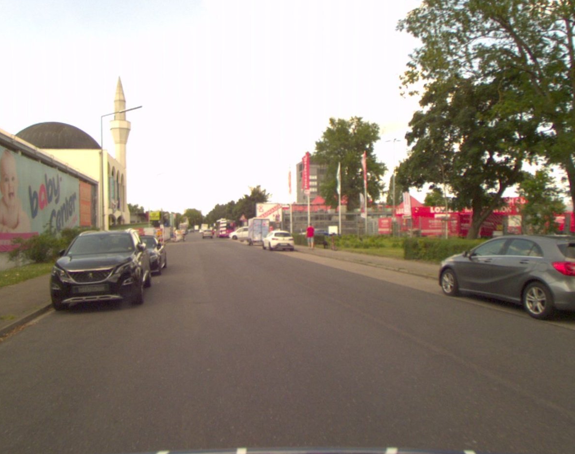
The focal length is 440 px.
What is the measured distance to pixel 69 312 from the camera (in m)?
9.18

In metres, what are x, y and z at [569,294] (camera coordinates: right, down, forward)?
(4.29, 1.04, 7.36)

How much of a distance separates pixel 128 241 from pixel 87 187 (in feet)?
123

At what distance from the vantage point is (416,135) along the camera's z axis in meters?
29.5

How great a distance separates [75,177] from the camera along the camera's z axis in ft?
131

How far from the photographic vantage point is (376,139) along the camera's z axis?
81.2m

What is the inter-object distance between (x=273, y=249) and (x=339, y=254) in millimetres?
6283

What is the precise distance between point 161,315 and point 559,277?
6.92 m

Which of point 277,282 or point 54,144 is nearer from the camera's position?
point 277,282

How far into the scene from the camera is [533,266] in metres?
8.10

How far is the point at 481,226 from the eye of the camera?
29607mm

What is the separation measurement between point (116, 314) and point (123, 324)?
40.4 inches

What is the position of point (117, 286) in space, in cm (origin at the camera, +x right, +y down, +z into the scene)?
(-335, 116, 835)

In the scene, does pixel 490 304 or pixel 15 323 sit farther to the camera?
pixel 490 304

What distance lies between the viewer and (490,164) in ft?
103

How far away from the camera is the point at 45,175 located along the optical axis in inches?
1203

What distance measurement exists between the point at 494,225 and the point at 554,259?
3001cm

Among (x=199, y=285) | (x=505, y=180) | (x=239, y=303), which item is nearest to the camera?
(x=239, y=303)

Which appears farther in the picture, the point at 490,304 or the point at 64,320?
the point at 490,304

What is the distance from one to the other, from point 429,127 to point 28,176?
1014 inches

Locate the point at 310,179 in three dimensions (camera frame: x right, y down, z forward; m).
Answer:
(2.69, -6.43, 60.46)

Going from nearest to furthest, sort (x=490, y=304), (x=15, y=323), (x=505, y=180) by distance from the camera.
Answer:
(x=15, y=323)
(x=490, y=304)
(x=505, y=180)

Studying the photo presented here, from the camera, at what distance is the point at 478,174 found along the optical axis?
2635 centimetres
